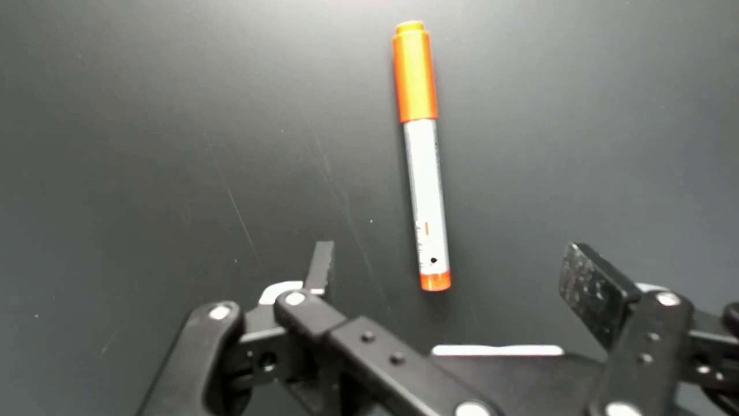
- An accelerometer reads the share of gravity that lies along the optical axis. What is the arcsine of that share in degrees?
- 83°
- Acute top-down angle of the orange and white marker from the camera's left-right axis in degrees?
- 83°
